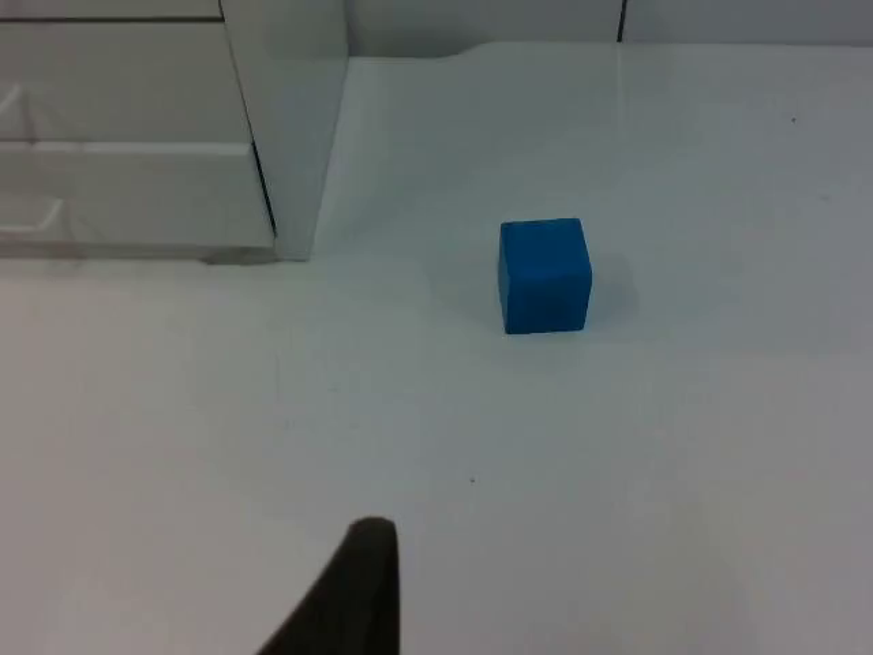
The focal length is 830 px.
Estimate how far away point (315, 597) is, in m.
0.09
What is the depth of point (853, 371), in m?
0.49
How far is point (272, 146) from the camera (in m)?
0.49
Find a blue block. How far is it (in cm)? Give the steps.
Position in the image: (546, 274)
Edges: (541, 220), (548, 333)
Apparent size = sqrt((548 - 541)**2 + (333 - 220)**2) = 113 px
Physical size ~ 6.9 cm
Distance from the camera = focal length * physical size / apparent size = 830 * 6.9 / 113 = 50.7 cm
